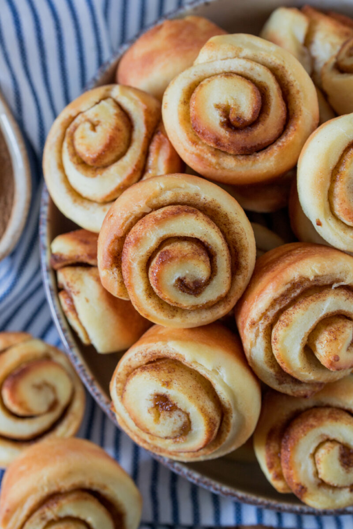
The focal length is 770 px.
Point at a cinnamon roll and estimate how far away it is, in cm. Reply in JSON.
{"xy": [176, 249], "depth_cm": 30.2}
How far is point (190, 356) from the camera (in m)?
0.316
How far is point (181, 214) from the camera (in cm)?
30.4
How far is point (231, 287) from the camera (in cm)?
31.7
